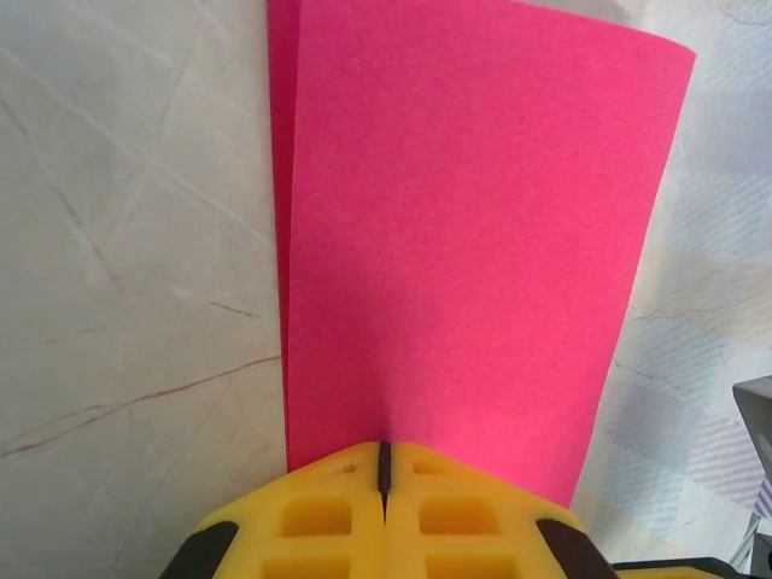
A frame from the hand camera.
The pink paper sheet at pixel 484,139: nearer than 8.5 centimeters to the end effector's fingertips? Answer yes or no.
yes

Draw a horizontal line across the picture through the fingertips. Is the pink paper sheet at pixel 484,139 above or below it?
above

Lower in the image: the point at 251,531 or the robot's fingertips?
the point at 251,531

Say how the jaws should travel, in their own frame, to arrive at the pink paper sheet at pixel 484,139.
1.7 centimeters to the right; 6.0 centimeters up; 1.7 centimeters forward

